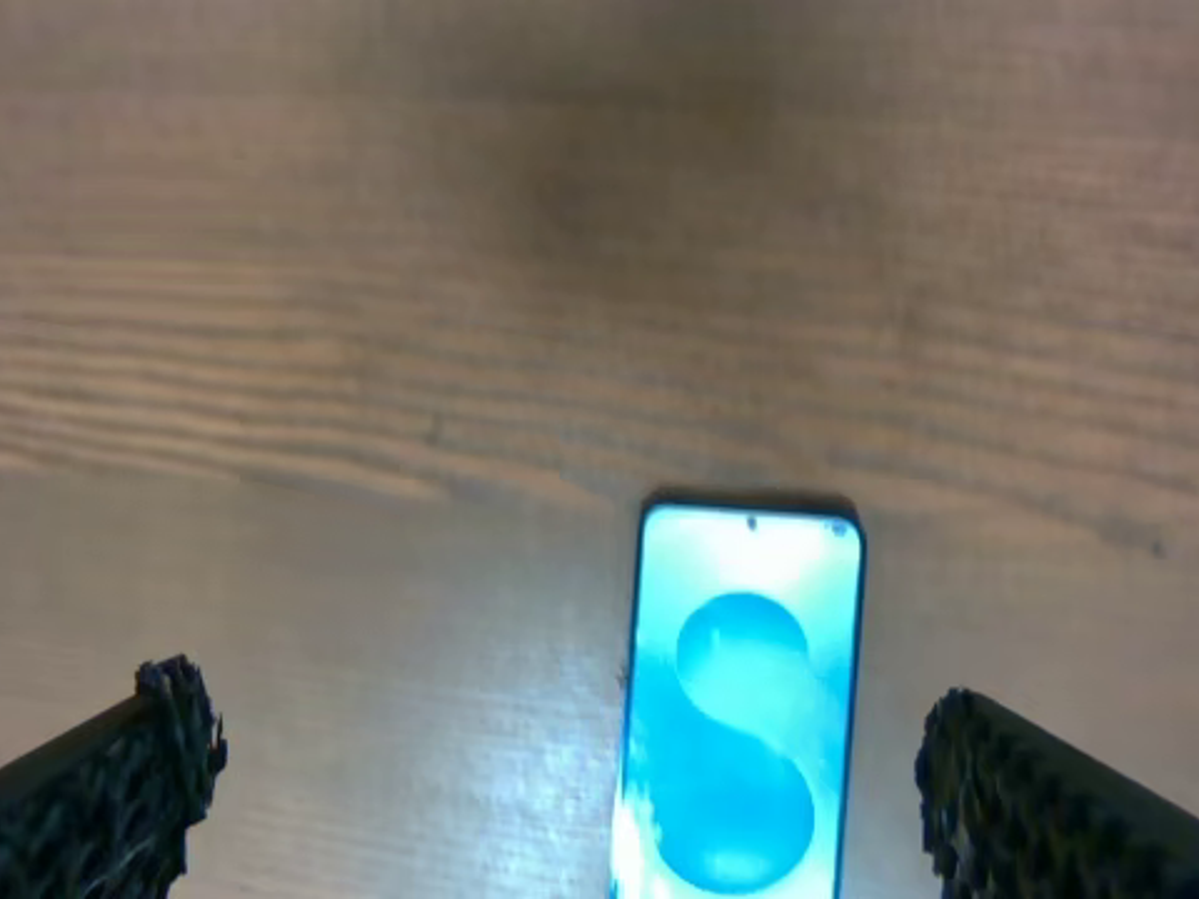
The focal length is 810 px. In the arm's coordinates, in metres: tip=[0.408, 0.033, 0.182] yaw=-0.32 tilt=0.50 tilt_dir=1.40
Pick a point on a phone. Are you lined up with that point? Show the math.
Phone: pixel (750, 560)
Spot straight below the gripper: (606, 568)
Gap right in the picture ≈ 0.048 m
Gap up in the picture ≈ 0.004 m
Picture right, in the arm's axes = (cos(yaw), sin(yaw)) = (cos(-0.32), sin(-0.32)) = (0.949, -0.315)
Picture up, in the arm's axes = (-sin(yaw), cos(yaw)) = (0.315, 0.949)
Move = gap right * picture right + gap up * picture up = 0.048 * (0.949, -0.315) + 0.004 * (0.315, 0.949) = (0.047, -0.011) m
New position = tip + move = (0.408, 0.033) + (0.047, -0.011) = (0.455, 0.022) m
Length of the move = sqrt(0.047^2 + (-0.011)^2) = 0.048 m
Lined up (within 0.02 m)? 0.048 >= 0.02, so no
